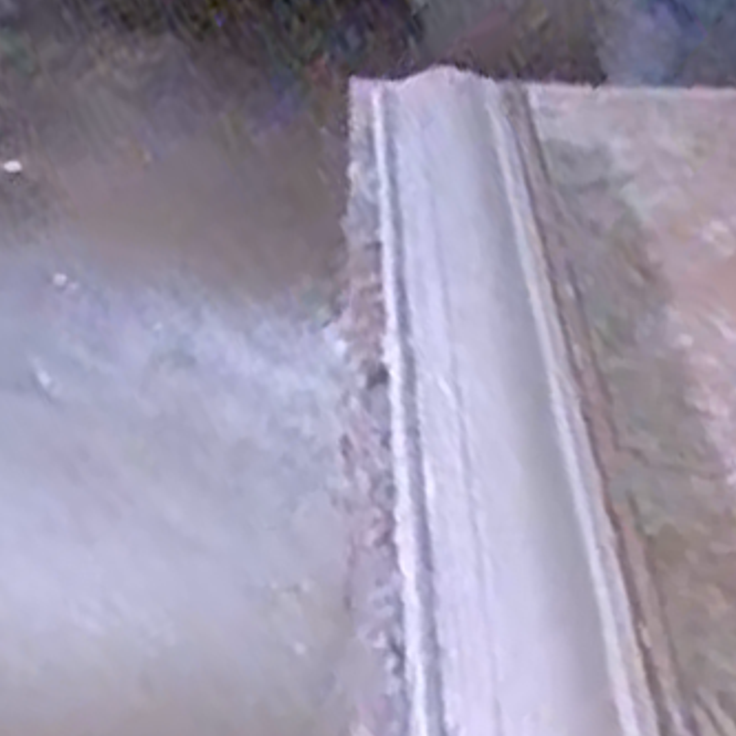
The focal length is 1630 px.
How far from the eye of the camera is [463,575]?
85.7 centimetres

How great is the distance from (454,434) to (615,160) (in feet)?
2.007

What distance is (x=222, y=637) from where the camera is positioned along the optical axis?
7.157 feet

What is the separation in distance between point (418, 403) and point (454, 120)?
53.2cm

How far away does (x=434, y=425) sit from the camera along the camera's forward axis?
0.997m

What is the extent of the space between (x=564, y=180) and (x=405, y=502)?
59.6 cm

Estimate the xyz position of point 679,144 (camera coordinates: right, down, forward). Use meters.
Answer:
(0.298, -0.211, 1.584)

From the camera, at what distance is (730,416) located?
3.647ft

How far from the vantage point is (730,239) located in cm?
141.8

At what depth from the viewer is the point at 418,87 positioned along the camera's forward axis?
5.167ft

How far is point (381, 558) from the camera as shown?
935 mm

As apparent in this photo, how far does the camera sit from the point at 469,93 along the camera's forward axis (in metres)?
1.539

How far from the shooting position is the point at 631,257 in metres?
1.345

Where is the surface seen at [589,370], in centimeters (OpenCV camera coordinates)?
(15.1, 0.2, 112.0)

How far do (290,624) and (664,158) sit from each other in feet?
2.947

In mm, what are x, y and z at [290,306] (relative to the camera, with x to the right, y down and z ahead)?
(-134, -106, 2888)
